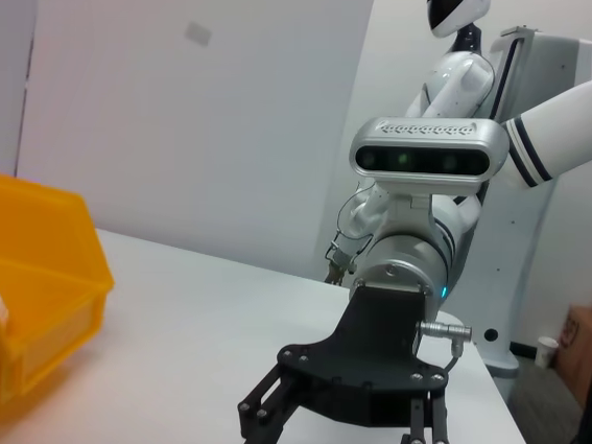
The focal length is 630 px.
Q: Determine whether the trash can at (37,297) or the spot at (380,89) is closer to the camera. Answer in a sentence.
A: Looking at the trash can at (37,297) and the spot at (380,89), what sits nearer the lens is the trash can at (37,297).
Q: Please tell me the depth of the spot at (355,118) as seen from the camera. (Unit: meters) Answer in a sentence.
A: Looking through the camera, the spot at (355,118) is about 2.638 meters away.
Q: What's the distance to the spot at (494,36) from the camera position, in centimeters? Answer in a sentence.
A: The depth of the spot at (494,36) is 266.2 centimeters.
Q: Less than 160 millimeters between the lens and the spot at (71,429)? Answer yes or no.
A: No
